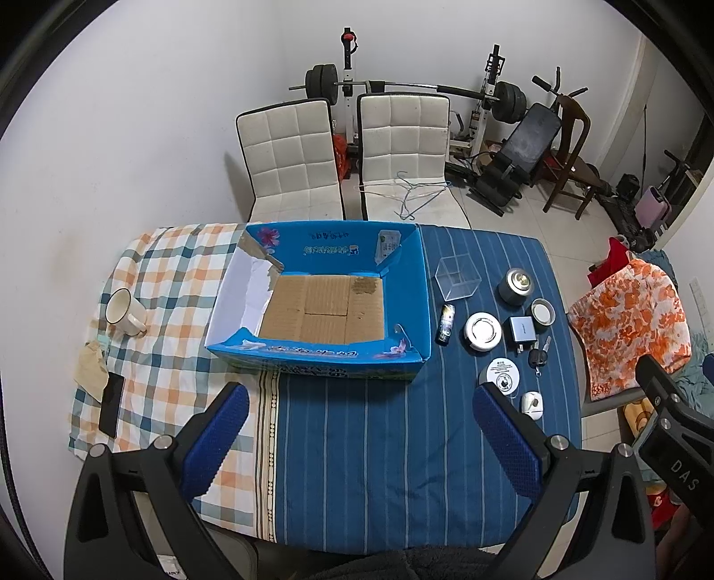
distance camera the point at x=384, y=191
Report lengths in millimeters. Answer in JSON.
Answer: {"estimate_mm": 1096}
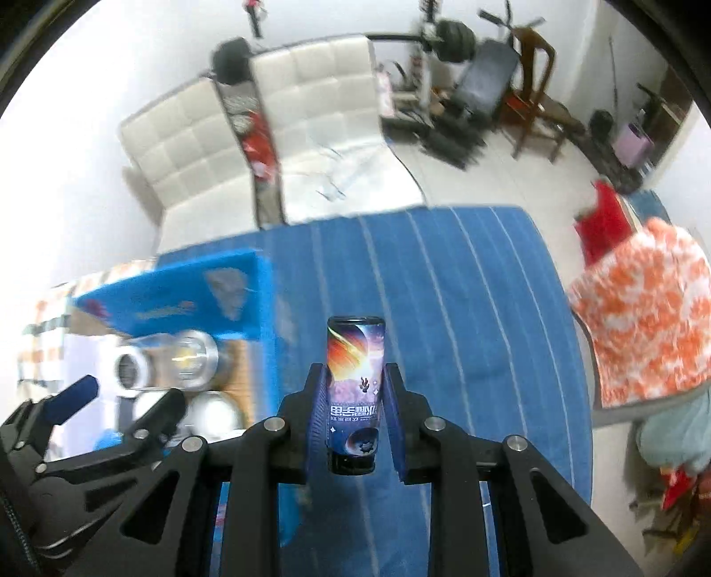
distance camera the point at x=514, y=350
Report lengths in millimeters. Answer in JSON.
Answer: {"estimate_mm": 289}
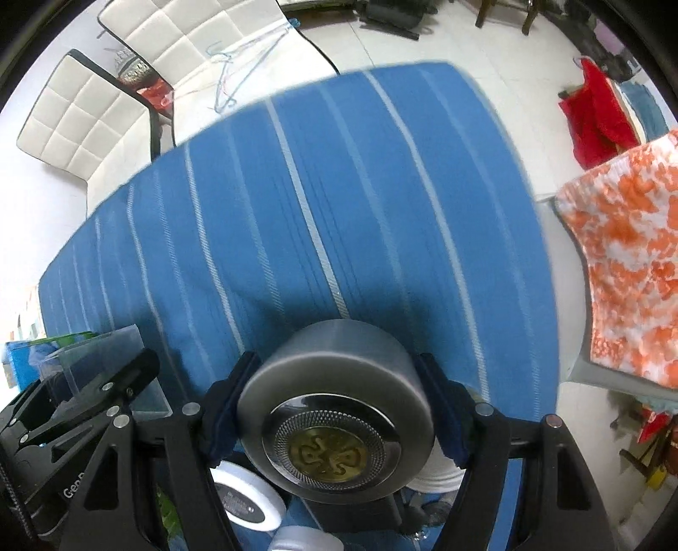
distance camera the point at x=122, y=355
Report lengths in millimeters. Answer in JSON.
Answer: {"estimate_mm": 153}
